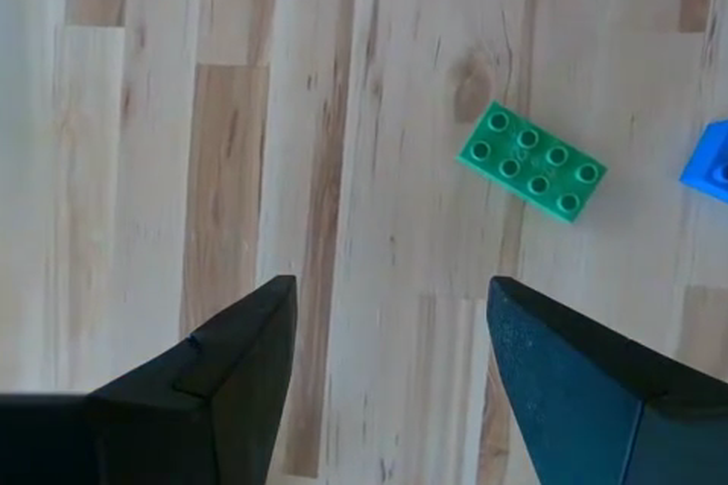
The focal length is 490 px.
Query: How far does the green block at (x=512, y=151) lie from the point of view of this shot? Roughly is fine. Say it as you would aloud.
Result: Twenty-four centimetres
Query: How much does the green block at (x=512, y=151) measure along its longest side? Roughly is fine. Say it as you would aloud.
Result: Six centimetres
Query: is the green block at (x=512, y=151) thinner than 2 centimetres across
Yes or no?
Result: No
